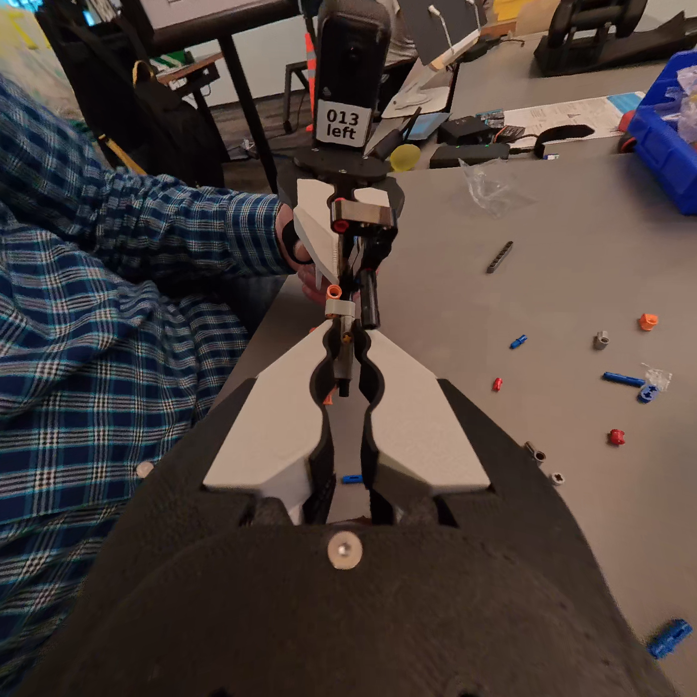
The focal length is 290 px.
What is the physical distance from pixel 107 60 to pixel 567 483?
5.439 feet

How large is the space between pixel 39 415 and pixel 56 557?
7.3 cm

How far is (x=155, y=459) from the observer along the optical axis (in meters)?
0.20

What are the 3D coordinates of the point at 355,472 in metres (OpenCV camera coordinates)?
(0.005, 0.094, 0.221)

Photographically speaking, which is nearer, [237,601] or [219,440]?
[237,601]

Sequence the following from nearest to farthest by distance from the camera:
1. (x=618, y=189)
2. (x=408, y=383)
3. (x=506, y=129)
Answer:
1. (x=408, y=383)
2. (x=618, y=189)
3. (x=506, y=129)

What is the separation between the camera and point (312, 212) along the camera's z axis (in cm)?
17.5

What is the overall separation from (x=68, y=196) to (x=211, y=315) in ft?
0.53

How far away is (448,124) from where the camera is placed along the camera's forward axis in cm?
61.8

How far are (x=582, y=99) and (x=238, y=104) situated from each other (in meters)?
5.17

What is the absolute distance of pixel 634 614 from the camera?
0.15 meters

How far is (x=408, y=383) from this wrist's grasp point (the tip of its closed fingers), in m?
0.07

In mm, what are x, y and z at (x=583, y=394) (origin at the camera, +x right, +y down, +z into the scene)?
(183, 36, 227)

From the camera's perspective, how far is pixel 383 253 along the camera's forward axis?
0.420 feet

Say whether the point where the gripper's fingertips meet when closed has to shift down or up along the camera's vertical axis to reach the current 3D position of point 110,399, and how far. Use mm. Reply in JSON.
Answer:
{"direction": "down", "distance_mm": 46}

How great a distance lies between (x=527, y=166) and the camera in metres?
0.46

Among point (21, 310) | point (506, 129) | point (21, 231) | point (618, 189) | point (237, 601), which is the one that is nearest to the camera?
point (237, 601)

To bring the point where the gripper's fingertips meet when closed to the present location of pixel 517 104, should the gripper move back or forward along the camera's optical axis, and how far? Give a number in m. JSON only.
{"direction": "forward", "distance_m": 0.539}

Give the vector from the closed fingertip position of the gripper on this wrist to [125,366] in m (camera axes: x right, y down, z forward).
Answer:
(-0.149, 0.027, 0.042)

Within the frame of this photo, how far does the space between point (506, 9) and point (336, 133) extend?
1.64 m

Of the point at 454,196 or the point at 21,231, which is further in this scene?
the point at 454,196

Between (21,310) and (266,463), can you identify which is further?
(21,310)

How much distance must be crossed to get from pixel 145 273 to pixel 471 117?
694 millimetres

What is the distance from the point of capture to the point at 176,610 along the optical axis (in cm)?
4.3

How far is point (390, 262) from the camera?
1.228 feet

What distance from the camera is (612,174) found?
407mm

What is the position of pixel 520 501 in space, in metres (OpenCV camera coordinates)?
(0.036, 0.032, 0.061)
